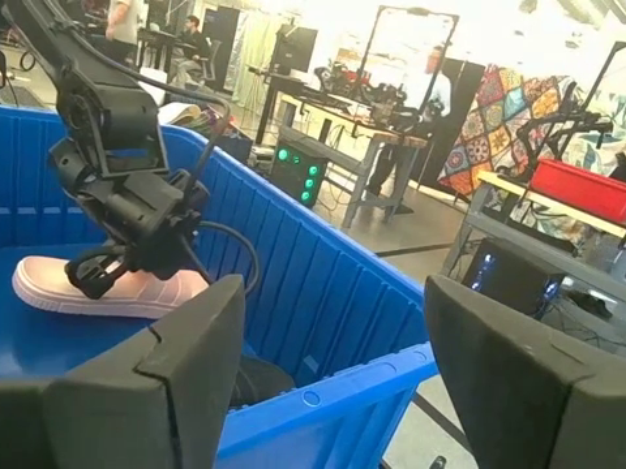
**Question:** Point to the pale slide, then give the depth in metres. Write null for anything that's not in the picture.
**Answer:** (144, 293), 0.52 m

